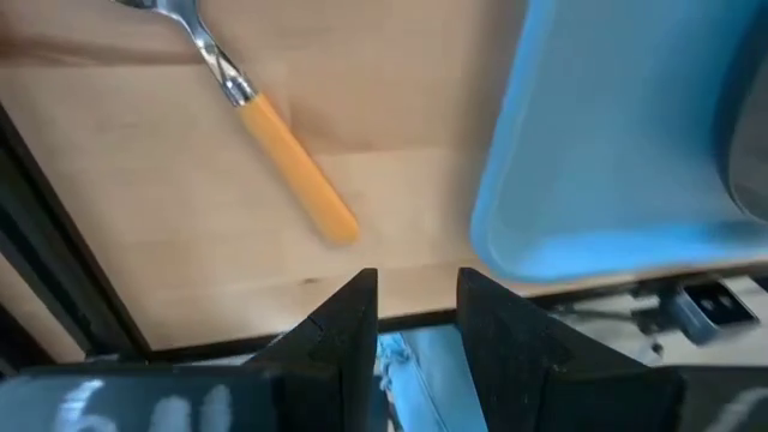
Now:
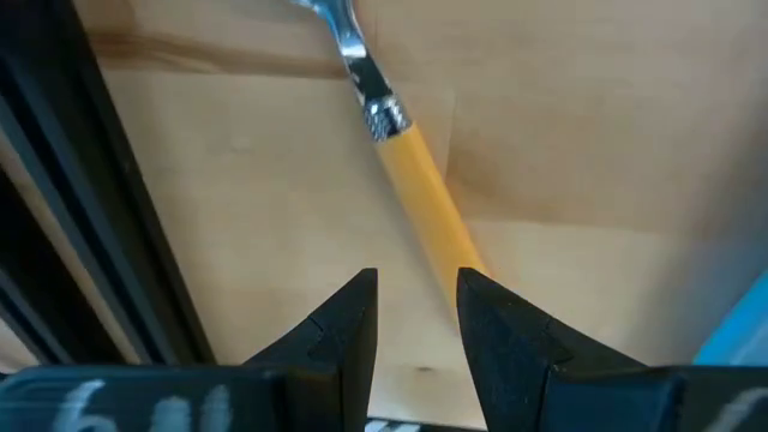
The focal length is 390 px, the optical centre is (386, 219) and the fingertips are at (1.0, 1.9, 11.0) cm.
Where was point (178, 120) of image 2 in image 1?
[62, 106]
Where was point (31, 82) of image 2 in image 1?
out of view
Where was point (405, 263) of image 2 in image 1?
[277, 198]
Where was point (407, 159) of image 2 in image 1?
[260, 117]
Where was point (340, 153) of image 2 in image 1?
[208, 120]
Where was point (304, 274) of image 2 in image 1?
[201, 222]
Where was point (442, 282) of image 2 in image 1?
[308, 208]
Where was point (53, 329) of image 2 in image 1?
out of view
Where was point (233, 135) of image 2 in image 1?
[114, 113]
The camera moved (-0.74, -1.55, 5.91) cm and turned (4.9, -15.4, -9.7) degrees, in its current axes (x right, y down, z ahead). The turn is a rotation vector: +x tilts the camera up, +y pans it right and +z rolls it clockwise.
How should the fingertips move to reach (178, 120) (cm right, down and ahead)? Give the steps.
In image 1: (62, 106)
Lens distortion: small
Corrected for the turn = (62, 106) rotated by (-4.9, 15.4, 9.7) degrees = (230, 120)
Parallax in x = 230 − 178 = 52 px
Pixels from centre = 230 − 386 = -156 px
Depth = (focal length × move right − pixels from centre × move ahead) ÷ parallax = (390 × (-0.74) − (-156) × 5.91) ÷ 52 = (-288.6 − (-921.96)) ÷ 52 = 633.36 ÷ 52 = 12.2 cm
Right of the camera = (x − centre x) × depth ÷ focal length = (178 − 386) × 12.2 ÷ 390 = -6.5 cm
Down from the camera = (y − centre y) × depth ÷ focal length = (120 − 219) × 12.2 ÷ 390 = -3.1 cm
From the fingertips = (right, down, depth) − fingertips = (-6.5, -3.1, 12.2) − (1.0, 1.9, 11.0) = (-7.5, -5.0, 1.2) cm
Between the fingers? no
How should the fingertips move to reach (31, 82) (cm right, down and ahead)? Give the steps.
In image 1: out of view, so can't triangulate
Estimated depth ≈ 10.6 cm
Right of the camera ≈ -9.8 cm
Down from the camera ≈ -3.8 cm
From the fingertips = (right, down, depth) − fingertips = (-9.8, -3.8, 10.6) − (1.0, 1.9, 11.0) = (-10.8, -5.7, -0.4) cm
Between the fingers? no
